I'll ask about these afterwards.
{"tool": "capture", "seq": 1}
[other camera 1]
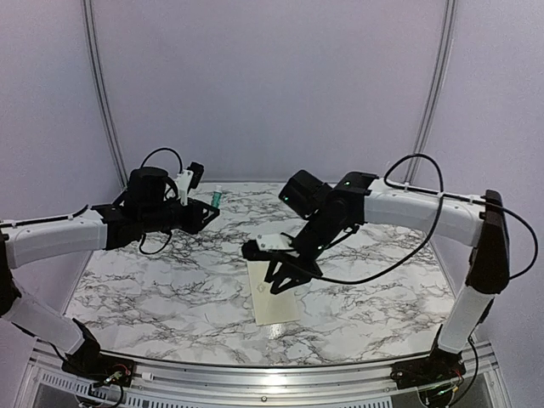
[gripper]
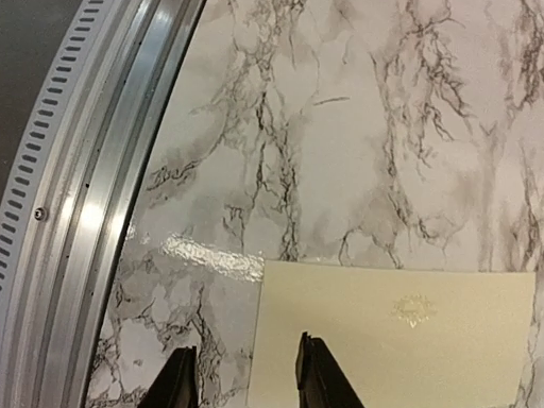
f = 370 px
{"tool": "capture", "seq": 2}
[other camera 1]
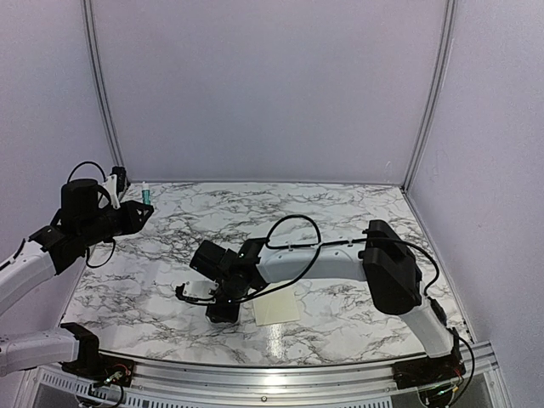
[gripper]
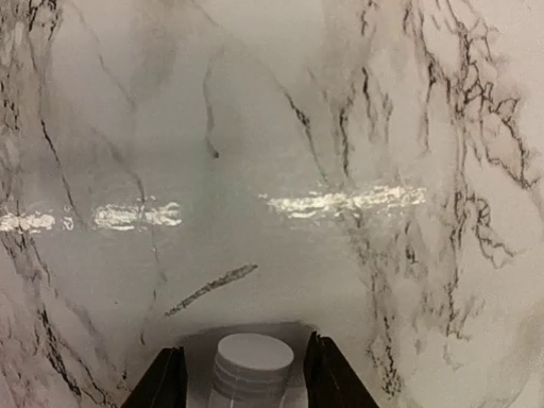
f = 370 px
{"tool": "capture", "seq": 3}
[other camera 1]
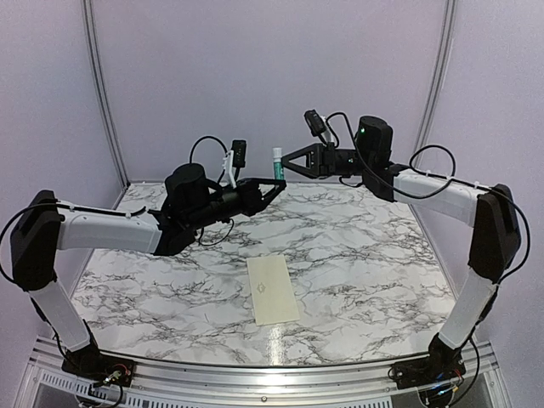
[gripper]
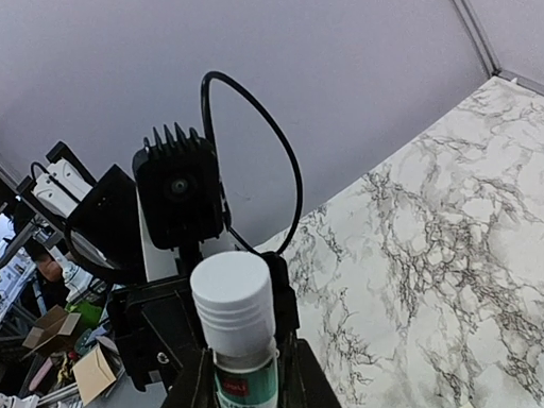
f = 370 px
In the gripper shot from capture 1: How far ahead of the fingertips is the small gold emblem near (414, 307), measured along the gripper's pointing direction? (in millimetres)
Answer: 101 mm
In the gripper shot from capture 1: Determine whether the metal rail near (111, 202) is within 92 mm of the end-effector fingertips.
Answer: nope
